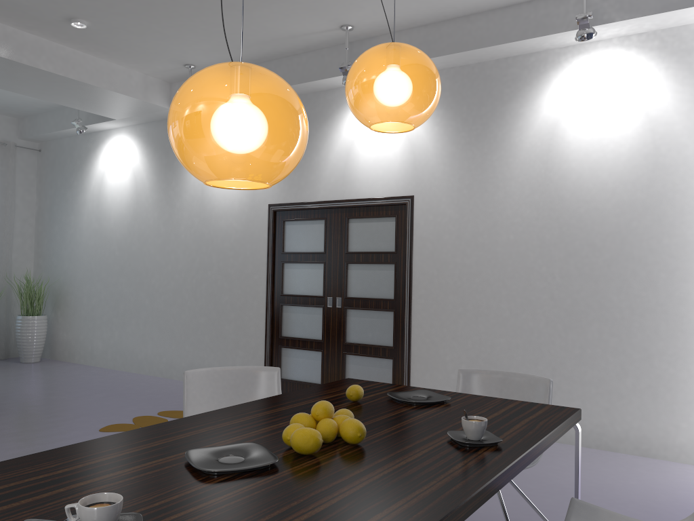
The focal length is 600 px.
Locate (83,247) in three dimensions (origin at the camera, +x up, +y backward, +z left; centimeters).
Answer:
(18, -837, 368)

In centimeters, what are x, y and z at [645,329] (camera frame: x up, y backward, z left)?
(-52, -450, -224)

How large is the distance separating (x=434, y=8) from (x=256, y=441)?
13.6ft

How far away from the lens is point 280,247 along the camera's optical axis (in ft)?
21.2

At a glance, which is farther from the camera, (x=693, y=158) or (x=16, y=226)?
(x=16, y=226)

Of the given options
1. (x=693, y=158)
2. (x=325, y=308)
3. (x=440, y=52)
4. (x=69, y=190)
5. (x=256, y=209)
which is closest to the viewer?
(x=693, y=158)

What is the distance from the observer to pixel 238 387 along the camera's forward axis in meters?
3.17

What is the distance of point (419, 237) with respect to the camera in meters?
5.55

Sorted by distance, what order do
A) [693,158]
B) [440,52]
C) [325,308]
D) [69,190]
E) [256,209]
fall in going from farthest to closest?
[69,190] → [256,209] → [325,308] → [440,52] → [693,158]

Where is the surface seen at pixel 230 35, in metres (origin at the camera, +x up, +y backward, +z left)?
(2.08, -5.57, 1.08)

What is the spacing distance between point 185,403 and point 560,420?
1.77m

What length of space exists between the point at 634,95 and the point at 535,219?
118 cm

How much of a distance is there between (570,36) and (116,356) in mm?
6471

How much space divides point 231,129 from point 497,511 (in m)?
2.84

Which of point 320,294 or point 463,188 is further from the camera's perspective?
point 320,294

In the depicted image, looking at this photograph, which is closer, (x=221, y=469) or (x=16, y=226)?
(x=221, y=469)

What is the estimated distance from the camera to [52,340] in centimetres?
869

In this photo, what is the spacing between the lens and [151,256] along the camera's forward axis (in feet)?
24.8

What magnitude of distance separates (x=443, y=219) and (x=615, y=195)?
1.44 meters

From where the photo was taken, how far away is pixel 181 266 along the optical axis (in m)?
7.27

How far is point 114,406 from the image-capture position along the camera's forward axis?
19.0 ft

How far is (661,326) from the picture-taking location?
4443 mm

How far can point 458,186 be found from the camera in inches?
211
